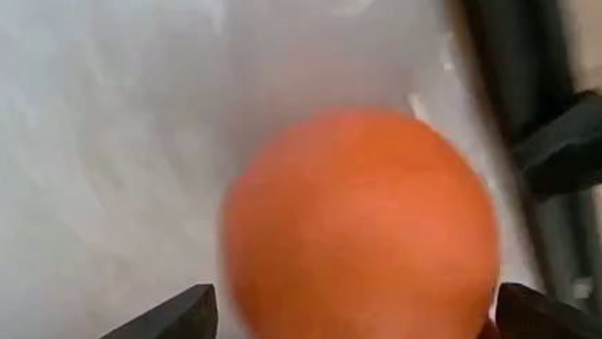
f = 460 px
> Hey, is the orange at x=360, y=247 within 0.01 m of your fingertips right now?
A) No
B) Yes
A) No
